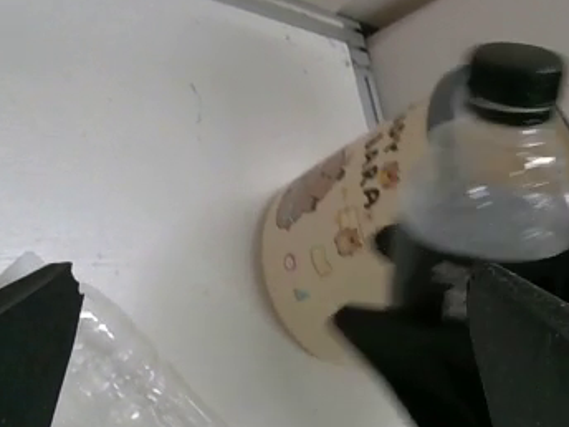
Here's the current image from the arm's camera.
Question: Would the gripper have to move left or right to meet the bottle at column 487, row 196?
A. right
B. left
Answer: A.

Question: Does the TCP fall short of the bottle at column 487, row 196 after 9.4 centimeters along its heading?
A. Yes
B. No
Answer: B.

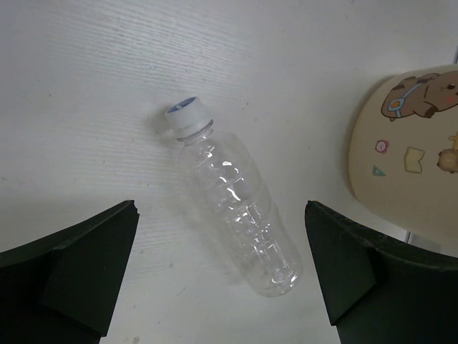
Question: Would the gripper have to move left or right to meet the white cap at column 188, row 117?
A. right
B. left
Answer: B.

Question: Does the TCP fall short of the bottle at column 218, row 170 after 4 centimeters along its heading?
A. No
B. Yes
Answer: B.

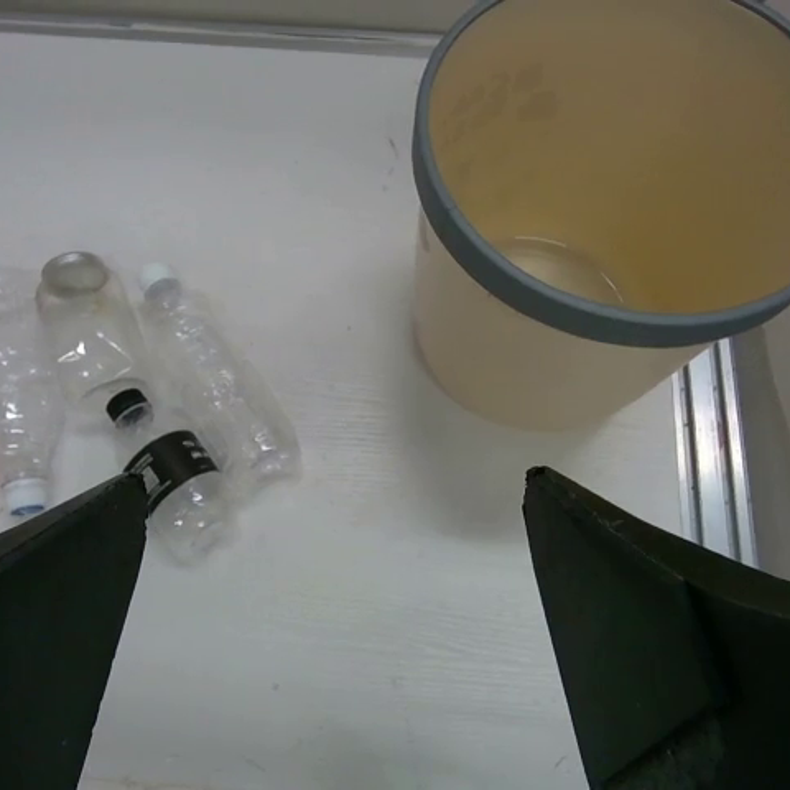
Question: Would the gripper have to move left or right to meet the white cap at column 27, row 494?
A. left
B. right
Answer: A.

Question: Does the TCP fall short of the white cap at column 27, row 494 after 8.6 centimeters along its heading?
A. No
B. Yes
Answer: B.

